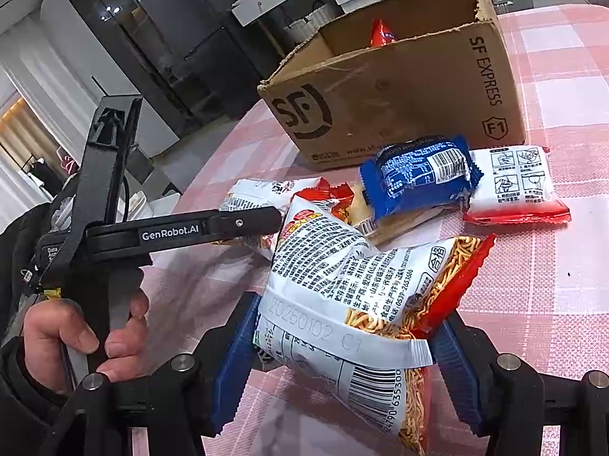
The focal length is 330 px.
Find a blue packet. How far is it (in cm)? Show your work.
Position in the image: (431, 170)
Opposite edges: (365, 188), (472, 161)
Size in pixels = √((472 − 365)² + (188 − 161)²) = 110 px
Real size ≈ 6.5 cm
Depth = focal length × real size / size in pixels = 330 × 6.5 / 110 = 19.5 cm
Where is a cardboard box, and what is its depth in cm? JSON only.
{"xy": [345, 98], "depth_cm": 23.9}
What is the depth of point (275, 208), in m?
0.233
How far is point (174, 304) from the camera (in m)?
0.321
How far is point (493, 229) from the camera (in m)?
0.186
